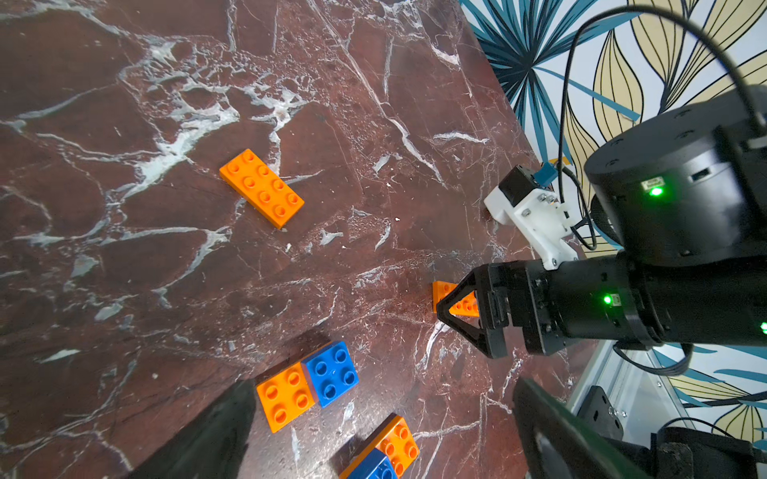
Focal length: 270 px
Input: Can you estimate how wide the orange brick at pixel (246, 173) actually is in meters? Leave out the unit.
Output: 0.032
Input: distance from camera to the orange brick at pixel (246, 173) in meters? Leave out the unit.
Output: 0.226
